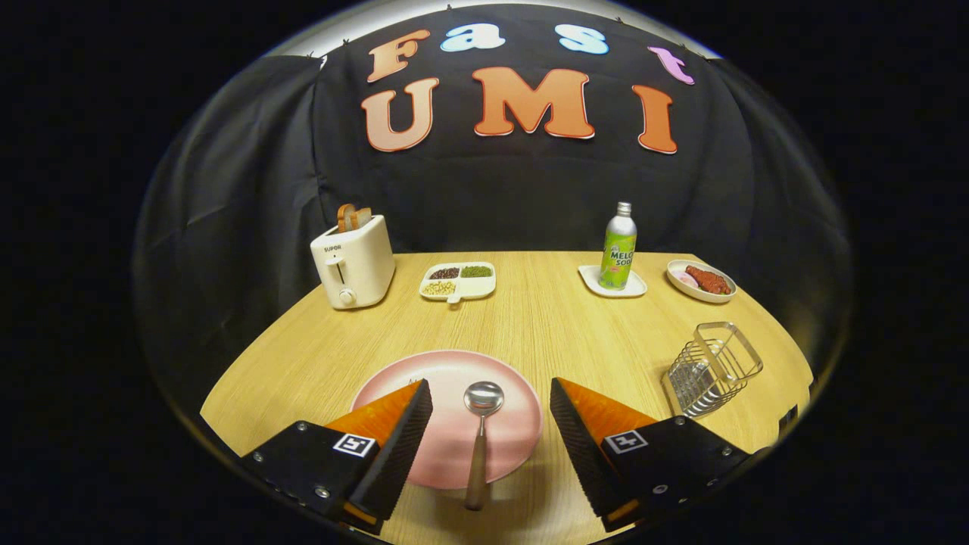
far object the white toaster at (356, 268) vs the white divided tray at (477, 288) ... the white divided tray
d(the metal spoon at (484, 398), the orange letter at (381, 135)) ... 0.89 m
